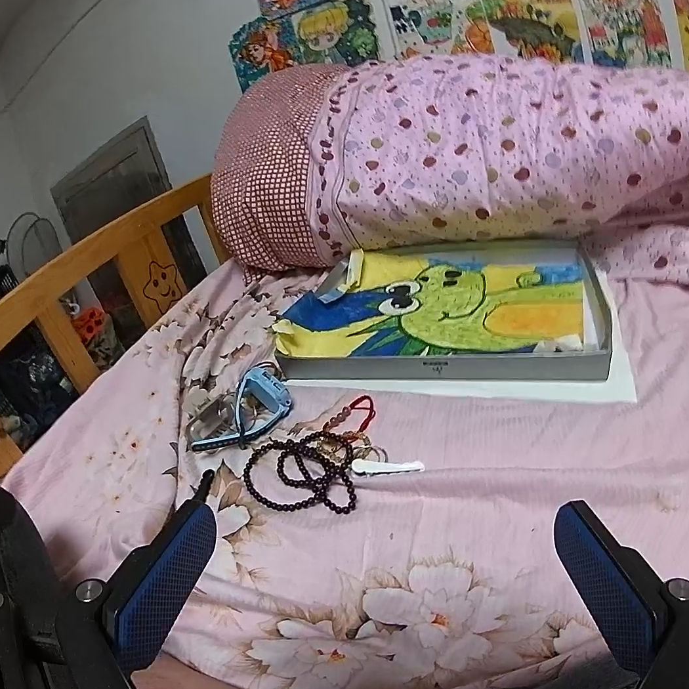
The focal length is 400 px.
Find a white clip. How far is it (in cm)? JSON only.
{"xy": [361, 468], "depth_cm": 31.6}
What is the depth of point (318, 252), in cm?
58.2
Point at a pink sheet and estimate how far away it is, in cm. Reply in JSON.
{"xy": [386, 631], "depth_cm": 20.8}
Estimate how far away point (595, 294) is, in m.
0.393
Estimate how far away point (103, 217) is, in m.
1.441
